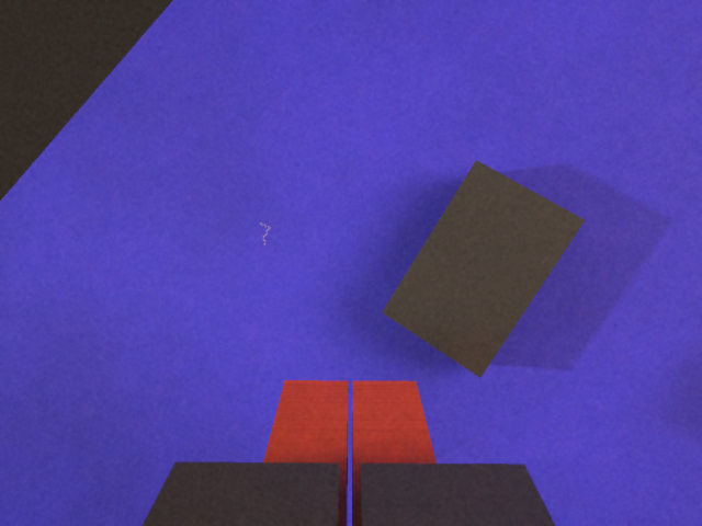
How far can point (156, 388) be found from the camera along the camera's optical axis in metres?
0.214

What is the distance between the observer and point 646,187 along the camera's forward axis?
0.544ft

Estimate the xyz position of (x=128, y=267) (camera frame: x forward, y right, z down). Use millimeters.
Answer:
(219, -88, 2)

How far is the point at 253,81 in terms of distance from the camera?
204 millimetres

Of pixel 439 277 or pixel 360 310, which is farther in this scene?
pixel 360 310

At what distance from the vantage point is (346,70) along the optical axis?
0.194 m

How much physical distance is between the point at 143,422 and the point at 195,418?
0.024 meters

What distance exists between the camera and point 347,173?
193mm

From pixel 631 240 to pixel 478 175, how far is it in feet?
0.173

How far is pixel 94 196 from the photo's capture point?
224mm

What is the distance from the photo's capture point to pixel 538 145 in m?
0.175

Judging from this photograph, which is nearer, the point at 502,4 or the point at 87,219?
the point at 502,4

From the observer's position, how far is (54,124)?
54.18 inches

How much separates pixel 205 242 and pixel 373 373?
0.080m

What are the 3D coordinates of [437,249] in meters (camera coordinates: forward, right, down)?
(0.159, 0.025, -0.004)

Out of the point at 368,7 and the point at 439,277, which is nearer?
the point at 439,277

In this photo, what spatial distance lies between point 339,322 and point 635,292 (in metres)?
0.094
